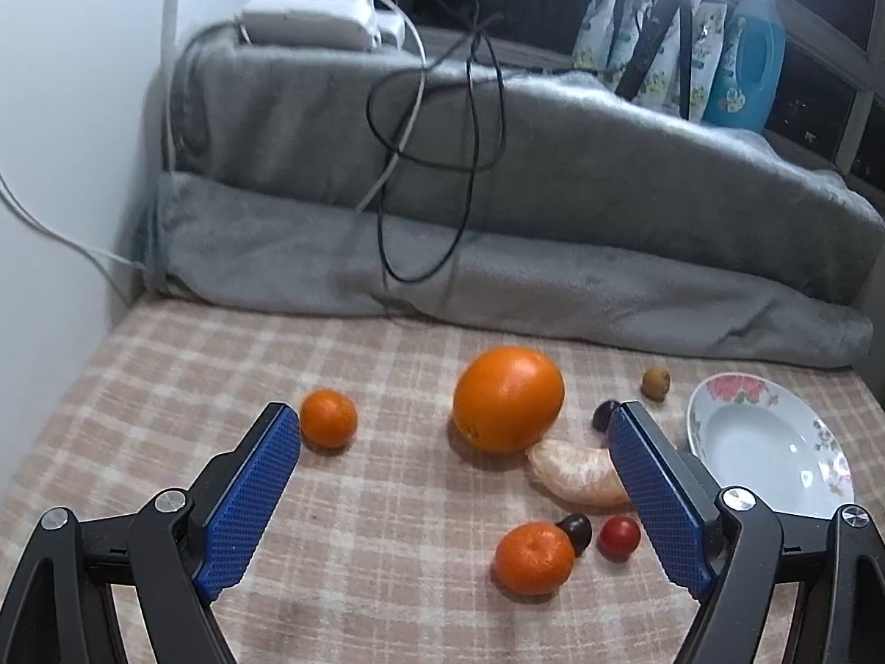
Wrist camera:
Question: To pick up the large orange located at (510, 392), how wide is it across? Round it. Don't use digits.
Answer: Six centimetres

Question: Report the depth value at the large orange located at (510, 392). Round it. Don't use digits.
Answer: Twenty-five centimetres

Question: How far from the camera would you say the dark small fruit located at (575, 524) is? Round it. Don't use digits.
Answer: Twenty-two centimetres

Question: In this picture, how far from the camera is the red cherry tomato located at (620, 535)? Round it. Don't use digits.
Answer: Twenty-two centimetres

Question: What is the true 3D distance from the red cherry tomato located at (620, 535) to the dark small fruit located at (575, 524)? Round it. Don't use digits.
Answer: Three centimetres

